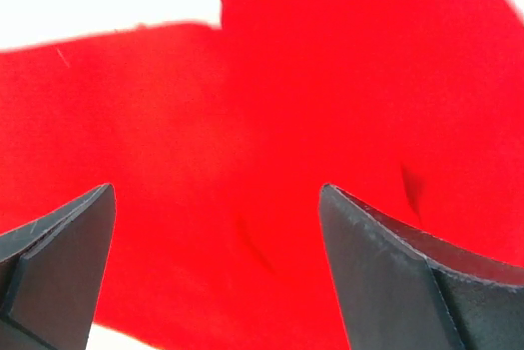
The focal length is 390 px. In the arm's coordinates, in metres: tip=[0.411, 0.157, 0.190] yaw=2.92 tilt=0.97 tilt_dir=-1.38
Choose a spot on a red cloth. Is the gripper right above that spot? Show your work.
Red cloth: pixel (311, 101)
Spot straight below the gripper: (330, 168)
Gap right in the picture ≈ -0.013 m
Gap up in the picture ≈ 0.050 m
Picture right, in the arm's axes = (cos(yaw), sin(yaw)) = (cos(2.92), sin(2.92)) = (-0.976, 0.220)
Picture up, in the arm's axes = (-sin(yaw), cos(yaw)) = (-0.220, -0.976)
Move = gap right × picture right + gap up × picture up = -0.013 × (-0.976, 0.220) + 0.050 × (-0.220, -0.976) = (0.002, -0.052) m
Goal = tip + move = (0.411, 0.157) + (0.002, -0.052) = (0.413, 0.105) m
Length of the move = √(0.002² + (-0.052)²) = 0.052 m
Lined up (within 0.02 m)? 0.052 ≥ 0.02, so no
